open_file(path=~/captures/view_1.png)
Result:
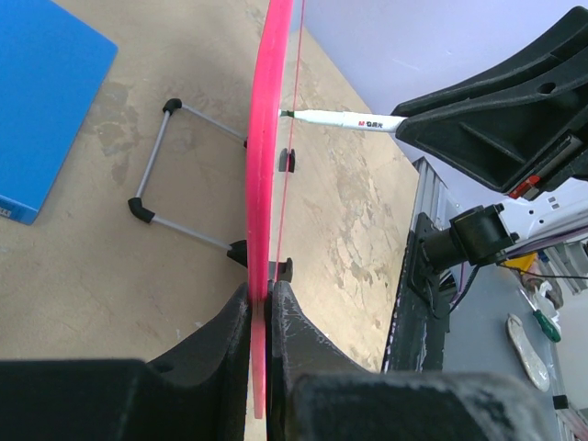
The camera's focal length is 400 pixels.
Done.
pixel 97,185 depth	0.33 metres
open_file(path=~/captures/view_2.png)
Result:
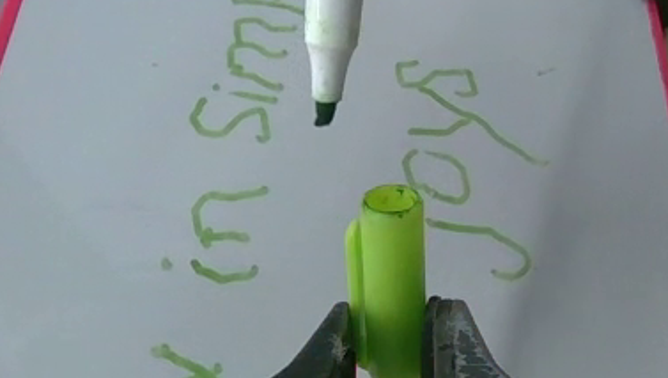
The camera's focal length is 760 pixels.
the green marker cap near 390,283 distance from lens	0.13 metres
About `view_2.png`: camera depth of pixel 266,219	0.29 metres
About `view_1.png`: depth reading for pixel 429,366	0.55 metres
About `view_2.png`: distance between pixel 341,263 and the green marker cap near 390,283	0.15 metres
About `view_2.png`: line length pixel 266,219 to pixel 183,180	0.03 metres
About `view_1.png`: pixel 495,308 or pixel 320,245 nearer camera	Pixel 320,245
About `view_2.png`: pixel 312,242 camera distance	0.29 metres
